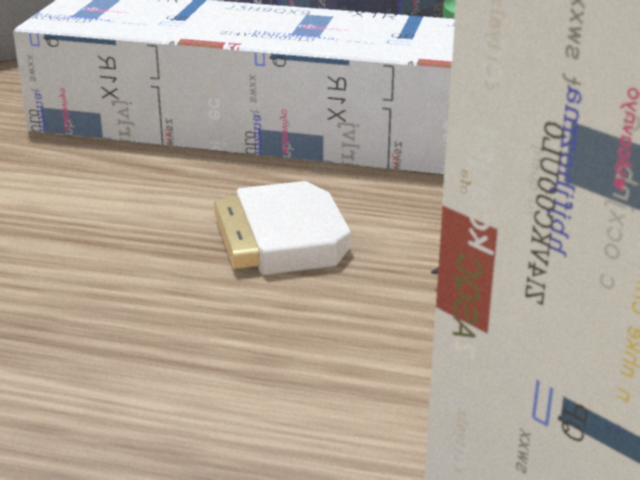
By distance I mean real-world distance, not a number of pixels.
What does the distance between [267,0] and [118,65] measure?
104 millimetres

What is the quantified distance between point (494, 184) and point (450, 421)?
0.048 metres

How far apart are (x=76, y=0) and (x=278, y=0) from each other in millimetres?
88

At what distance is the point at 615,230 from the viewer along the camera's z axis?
0.149 meters

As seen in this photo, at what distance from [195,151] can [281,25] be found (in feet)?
0.176

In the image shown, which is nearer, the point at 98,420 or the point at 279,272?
the point at 98,420

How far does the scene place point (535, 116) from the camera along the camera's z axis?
0.499 ft

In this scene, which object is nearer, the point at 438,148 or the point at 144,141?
the point at 438,148

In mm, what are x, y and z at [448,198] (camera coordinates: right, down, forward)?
(20, -6, 170)

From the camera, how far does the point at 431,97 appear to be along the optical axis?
1.170 ft

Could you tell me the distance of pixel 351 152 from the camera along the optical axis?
1.224ft

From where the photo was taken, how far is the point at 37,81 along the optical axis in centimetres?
38.8

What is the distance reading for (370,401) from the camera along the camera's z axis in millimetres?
264

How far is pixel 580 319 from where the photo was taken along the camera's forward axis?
0.523 feet

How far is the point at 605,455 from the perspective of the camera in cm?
16.5

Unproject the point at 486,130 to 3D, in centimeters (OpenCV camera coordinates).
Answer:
(2.4, -1.6, 15.9)
